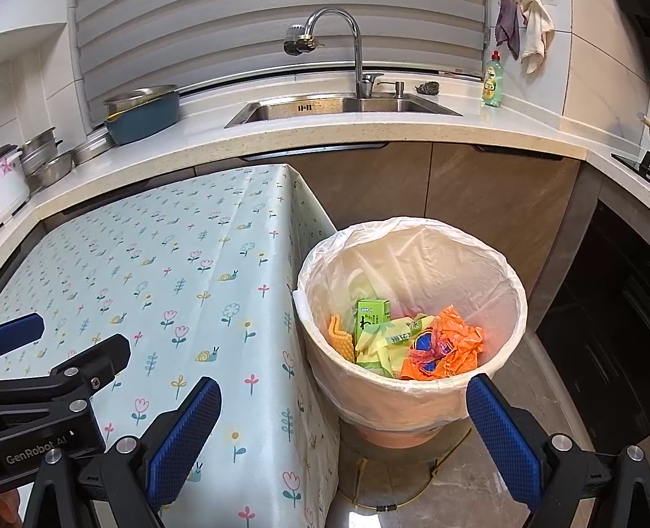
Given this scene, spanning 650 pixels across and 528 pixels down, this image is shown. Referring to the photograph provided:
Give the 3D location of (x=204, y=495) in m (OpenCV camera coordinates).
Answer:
(-0.080, 0.142, 0.141)

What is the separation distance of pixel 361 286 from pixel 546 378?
96.8 cm

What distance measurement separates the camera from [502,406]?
0.08 metres

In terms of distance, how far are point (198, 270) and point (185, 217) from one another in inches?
6.17

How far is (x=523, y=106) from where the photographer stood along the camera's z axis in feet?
2.65

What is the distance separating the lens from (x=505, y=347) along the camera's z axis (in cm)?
23.0

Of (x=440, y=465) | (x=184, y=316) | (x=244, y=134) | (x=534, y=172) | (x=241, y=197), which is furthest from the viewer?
(x=440, y=465)

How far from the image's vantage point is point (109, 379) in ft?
0.35

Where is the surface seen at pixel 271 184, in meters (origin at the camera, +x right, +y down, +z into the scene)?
(-0.087, -0.130, 0.483)

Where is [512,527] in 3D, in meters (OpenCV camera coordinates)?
(0.535, 0.746, 0.499)

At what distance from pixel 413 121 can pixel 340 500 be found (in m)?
0.98

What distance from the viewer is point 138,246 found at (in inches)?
15.16

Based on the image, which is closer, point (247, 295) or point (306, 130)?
point (247, 295)

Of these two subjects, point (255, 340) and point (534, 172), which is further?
point (534, 172)

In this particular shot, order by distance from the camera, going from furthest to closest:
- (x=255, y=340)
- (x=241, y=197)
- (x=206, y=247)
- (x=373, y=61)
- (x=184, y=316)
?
(x=373, y=61) > (x=241, y=197) > (x=206, y=247) > (x=184, y=316) > (x=255, y=340)

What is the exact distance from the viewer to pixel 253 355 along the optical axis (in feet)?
0.74

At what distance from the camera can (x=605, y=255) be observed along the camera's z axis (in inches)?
23.06

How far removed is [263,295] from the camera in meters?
0.28

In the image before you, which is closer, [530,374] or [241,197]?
[241,197]

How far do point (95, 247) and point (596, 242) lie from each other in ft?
3.88

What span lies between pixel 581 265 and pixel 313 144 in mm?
840

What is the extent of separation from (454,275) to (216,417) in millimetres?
375

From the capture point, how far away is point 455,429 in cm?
41.3
